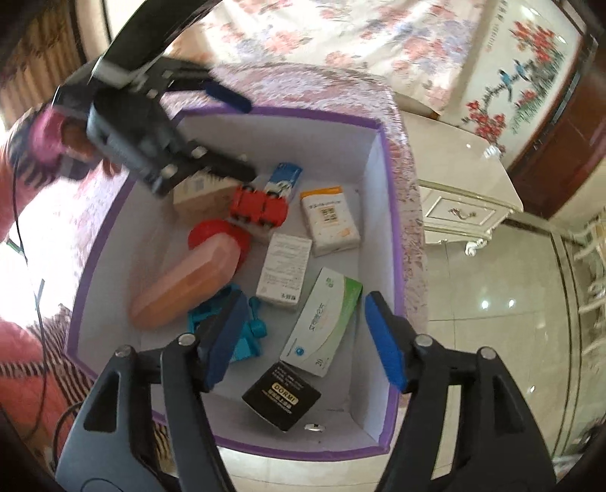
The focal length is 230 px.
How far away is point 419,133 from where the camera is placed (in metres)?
0.80

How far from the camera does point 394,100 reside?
0.48 metres

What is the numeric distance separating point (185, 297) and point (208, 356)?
0.10 m

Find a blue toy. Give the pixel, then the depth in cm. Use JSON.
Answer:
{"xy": [257, 328], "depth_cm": 18.4}

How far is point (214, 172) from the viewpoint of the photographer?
12.9 centimetres

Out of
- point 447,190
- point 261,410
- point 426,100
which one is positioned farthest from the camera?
point 426,100

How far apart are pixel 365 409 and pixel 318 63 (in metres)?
0.99

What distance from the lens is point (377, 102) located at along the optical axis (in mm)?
460

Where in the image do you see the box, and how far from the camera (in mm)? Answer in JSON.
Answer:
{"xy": [303, 114], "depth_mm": 225}

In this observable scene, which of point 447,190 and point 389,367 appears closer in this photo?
point 389,367

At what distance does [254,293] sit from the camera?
233mm

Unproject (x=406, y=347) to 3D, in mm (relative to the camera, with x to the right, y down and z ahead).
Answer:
(36, 40, 71)

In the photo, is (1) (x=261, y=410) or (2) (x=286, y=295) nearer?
(1) (x=261, y=410)

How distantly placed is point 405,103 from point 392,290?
1009 millimetres

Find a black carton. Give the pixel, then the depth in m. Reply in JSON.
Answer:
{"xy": [282, 396], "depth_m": 0.120}

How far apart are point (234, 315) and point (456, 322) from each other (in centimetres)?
114.1

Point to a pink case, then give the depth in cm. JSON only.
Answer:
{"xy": [189, 280], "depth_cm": 15.1}

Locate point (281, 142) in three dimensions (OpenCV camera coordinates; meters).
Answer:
(-0.030, -0.112, 0.262)

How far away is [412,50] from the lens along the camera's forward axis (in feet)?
1.96

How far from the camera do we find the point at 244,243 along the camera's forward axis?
22.8cm

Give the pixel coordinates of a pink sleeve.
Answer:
(49,140)

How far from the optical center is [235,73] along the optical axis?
1.738 feet
